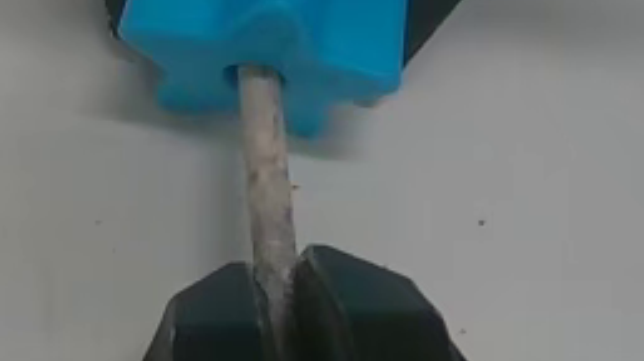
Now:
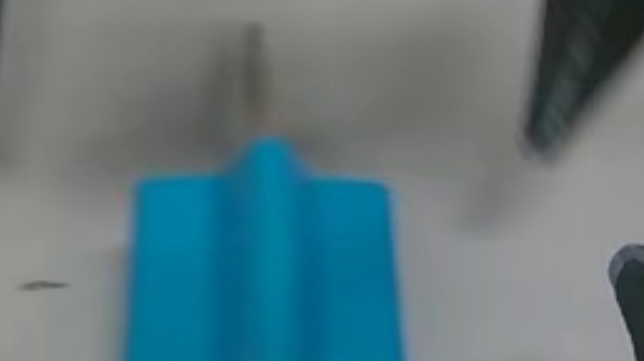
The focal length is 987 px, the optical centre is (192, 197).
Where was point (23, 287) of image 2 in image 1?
out of view
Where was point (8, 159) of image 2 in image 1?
out of view
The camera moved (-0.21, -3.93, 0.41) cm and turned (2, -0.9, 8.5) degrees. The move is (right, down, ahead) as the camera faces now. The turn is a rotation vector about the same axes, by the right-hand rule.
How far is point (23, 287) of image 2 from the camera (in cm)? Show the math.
In image 1: out of view, so can't triangulate
Estimated depth ≈ 13.8 cm
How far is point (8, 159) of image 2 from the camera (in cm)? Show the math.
In image 1: out of view, so can't triangulate
Estimated depth ≈ 14.7 cm
